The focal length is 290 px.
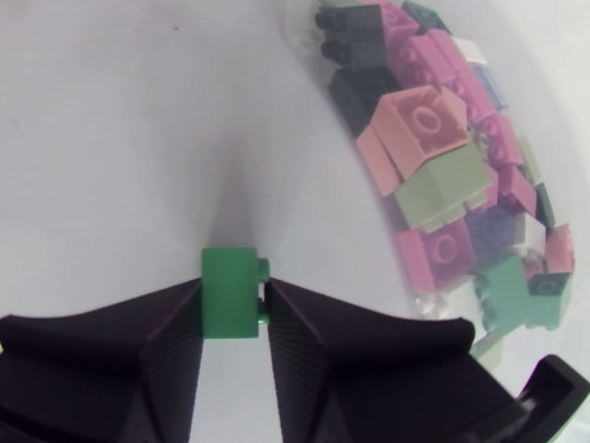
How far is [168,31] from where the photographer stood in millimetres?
137

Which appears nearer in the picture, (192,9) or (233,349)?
(233,349)

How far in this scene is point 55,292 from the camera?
101 millimetres

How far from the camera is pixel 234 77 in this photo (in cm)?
14.1

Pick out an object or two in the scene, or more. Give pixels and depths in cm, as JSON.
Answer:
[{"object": "green brick", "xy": [229, 293], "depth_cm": 9.6}, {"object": "counter", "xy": [62, 161], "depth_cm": 11.1}]

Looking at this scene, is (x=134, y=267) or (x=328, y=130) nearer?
(x=134, y=267)

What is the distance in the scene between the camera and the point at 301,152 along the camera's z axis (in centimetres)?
14.2

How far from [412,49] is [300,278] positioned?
0.463 ft

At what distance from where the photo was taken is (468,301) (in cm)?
10.3

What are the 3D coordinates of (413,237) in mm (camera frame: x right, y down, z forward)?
(54, 7, 123)

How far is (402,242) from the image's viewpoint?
135mm

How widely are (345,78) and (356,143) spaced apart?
3.4cm

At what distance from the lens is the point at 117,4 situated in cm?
13.2

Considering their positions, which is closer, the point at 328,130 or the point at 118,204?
the point at 118,204

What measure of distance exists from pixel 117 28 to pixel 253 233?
15.9 cm

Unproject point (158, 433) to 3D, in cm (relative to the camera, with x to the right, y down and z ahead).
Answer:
(-2.5, 4.5, 4.3)

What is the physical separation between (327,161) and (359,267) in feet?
0.181

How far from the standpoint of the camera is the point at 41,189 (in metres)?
0.106
